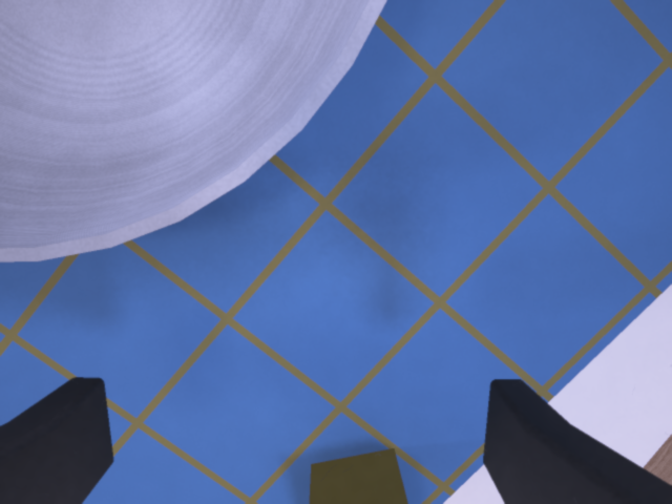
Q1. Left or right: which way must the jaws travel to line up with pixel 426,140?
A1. Right.

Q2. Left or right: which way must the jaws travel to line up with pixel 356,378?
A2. Right.

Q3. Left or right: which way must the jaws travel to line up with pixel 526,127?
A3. Right.

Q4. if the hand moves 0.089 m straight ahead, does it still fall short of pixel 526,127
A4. No.

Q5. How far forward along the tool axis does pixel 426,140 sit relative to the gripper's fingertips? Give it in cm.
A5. 5.9 cm.

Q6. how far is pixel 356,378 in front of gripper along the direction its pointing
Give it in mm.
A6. 57 mm.

